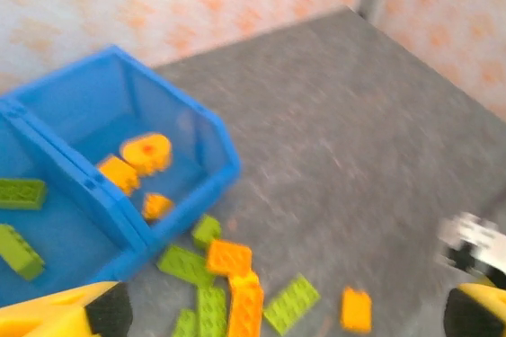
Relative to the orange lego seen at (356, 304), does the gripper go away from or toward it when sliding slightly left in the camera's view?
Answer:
Away from
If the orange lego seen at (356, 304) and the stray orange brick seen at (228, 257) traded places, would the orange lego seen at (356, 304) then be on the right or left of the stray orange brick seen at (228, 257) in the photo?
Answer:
Left
